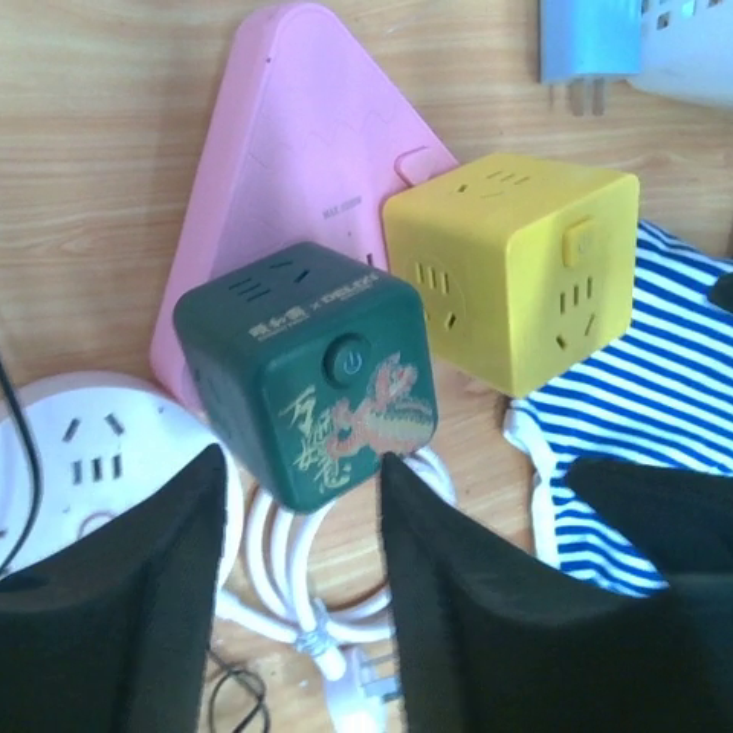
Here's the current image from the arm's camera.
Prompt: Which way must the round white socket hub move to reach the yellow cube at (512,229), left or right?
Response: right

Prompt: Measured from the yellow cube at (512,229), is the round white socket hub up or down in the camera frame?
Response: down

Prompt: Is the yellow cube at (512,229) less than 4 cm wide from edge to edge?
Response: no

